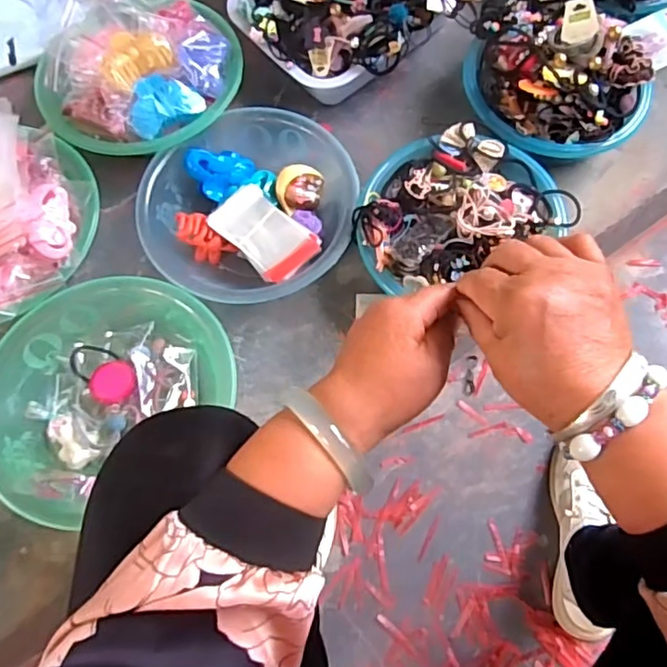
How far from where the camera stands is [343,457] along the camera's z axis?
1.090 feet

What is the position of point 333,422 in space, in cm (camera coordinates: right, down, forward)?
(0.3, 4.7, 33.5)

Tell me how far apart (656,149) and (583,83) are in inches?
7.50

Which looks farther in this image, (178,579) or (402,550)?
(402,550)

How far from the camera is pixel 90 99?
2.293ft

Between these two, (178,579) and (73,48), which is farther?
(73,48)

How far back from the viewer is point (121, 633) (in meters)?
0.31

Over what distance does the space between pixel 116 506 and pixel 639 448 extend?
0.31m

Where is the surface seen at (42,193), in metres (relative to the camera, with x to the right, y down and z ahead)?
(-0.295, -0.150, 0.642)

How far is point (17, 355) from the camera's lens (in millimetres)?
645

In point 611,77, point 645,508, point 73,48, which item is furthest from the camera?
point 73,48

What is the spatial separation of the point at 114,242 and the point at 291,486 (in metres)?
0.52

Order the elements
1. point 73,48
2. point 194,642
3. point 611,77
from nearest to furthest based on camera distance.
point 194,642 < point 611,77 < point 73,48

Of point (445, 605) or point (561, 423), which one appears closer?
point (561, 423)

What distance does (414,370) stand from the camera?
325 millimetres

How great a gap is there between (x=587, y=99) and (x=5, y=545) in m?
0.77

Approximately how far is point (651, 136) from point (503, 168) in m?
0.26

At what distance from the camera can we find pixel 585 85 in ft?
1.98

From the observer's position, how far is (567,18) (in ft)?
2.02

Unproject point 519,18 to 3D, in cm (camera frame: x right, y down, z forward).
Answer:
(22.6, -37.8, 64.7)

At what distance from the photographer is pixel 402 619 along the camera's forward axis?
75.6 centimetres

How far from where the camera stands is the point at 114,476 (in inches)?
15.78

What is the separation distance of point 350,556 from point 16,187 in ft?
1.87
